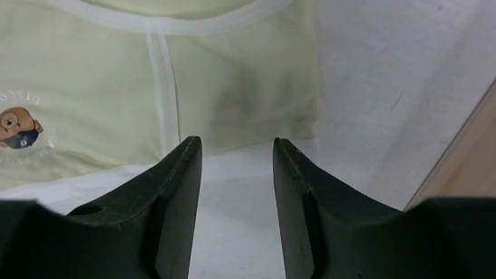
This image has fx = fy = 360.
the underwear at pixel (134, 16) left-right offset from the fingertips - 43mm to the left
gripper approach offset of the underwear at pixel (134, 16) - 47mm
